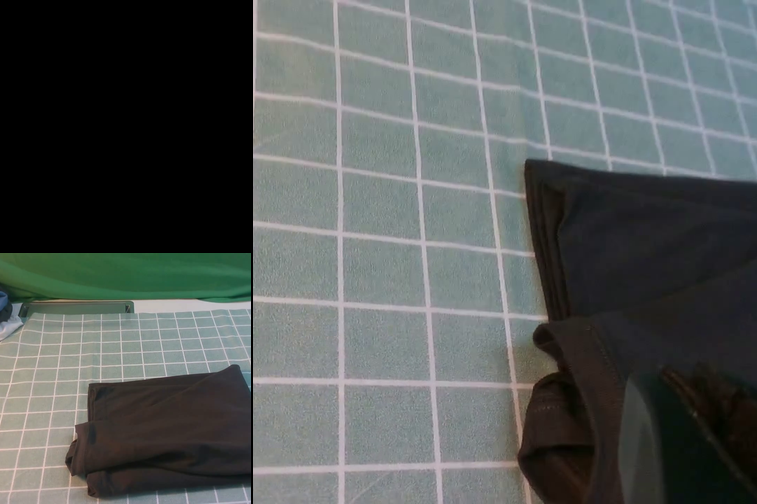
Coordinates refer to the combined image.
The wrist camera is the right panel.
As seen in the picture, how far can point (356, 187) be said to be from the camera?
0.347 meters

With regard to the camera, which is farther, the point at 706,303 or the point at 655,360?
the point at 706,303

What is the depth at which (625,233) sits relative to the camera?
425mm

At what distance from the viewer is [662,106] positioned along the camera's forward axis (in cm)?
50.4

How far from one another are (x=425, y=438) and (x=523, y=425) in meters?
0.057

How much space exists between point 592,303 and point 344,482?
179 mm

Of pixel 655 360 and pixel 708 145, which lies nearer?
pixel 655 360

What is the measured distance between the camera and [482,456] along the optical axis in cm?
32.1

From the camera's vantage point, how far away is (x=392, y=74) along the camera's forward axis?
0.389 m

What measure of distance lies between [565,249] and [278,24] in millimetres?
217

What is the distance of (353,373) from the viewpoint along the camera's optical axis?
12.03 inches

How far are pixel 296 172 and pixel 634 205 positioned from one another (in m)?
0.226

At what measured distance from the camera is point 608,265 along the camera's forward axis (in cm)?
40.7

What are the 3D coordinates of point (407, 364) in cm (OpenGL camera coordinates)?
(-5.0, -5.8, -32.1)

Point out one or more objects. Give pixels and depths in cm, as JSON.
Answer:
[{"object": "shirt", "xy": [724, 279], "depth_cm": 45.7}]

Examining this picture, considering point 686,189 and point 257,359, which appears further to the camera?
point 686,189

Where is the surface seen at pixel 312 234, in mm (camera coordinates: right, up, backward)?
(-101, 9, -324)

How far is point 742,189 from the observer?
1.662 ft
